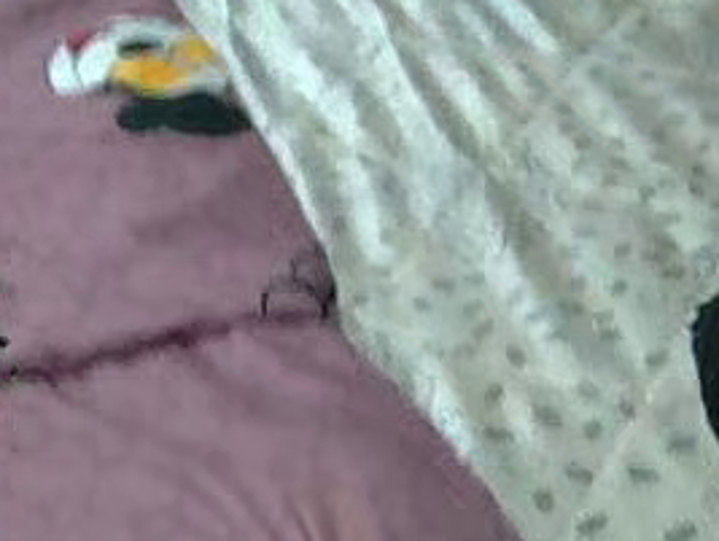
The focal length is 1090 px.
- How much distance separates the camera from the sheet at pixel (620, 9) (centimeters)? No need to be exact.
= 55
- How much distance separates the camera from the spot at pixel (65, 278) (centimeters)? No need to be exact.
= 34
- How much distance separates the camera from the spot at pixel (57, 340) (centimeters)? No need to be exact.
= 32
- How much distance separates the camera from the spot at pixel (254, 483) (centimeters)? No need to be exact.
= 27
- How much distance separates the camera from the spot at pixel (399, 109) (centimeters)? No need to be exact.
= 49
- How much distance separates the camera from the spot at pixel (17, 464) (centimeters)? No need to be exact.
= 28
